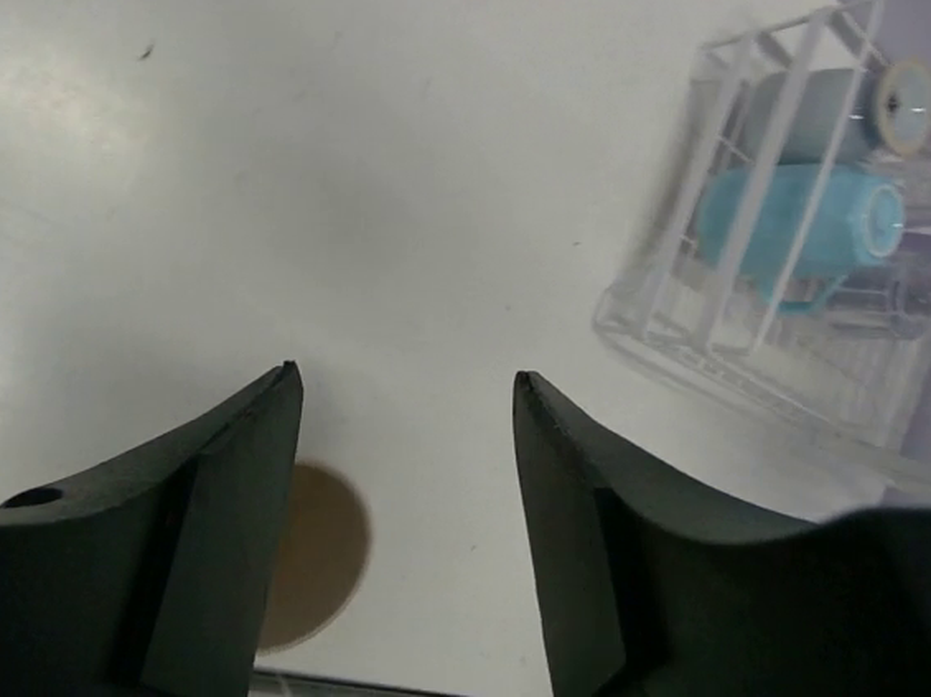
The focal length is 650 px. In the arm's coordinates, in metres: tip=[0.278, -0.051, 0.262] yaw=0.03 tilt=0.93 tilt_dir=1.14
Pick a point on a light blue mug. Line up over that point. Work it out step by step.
Light blue mug: at (859, 218)
Where the gripper would land: (198, 304)
Gap right in the image ≈ 0.362 m
Gap up in the image ≈ 0.054 m
Image right, in the arm's axes = (cos(yaw), sin(yaw)) = (cos(0.03), sin(0.03)) = (1.000, 0.030)
Image up, in the arm's axes = (-sin(yaw), cos(yaw)) = (-0.030, 1.000)
Move = gap right × image right + gap up × image up = 0.362 × (1.000, 0.030) + 0.054 × (-0.030, 1.000) = (0.360, 0.065) m
New position = tip + move = (0.278, -0.051) + (0.360, 0.065) = (0.638, 0.014) m
Distance to move = √(0.360² + 0.065²) = 0.366 m
Lined up before the move (within 0.02 m)? 0.366 ≥ 0.02, so no
